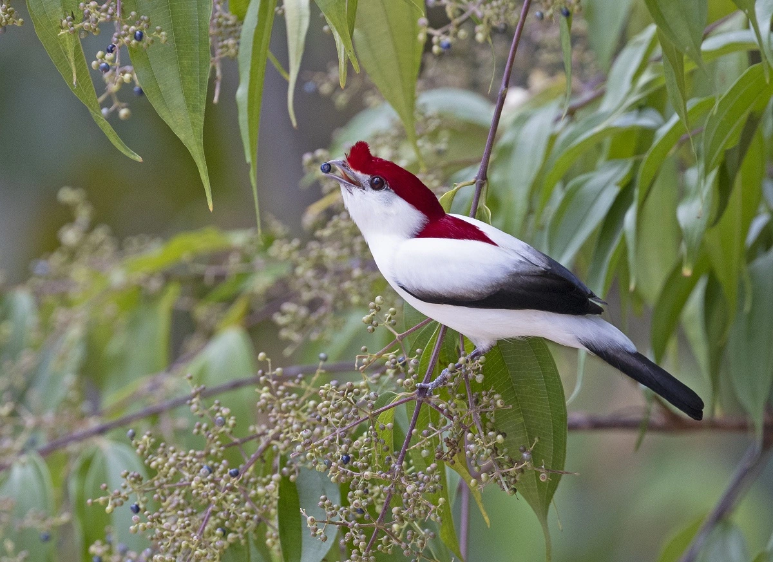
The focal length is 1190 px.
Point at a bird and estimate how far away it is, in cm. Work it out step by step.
Pixel: (480, 273)
Endpoints: (323, 174), (700, 412)
Apparent size = sqrt((700 - 323)**2 + (412 - 174)**2) = 446 px
True size ~ 14.5 cm
Distance = focal length * true size / apparent size = 1190 * 14.5 / 446 = 38.7 cm
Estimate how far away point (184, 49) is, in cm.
37.0
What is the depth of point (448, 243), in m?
0.39
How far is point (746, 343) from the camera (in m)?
0.52
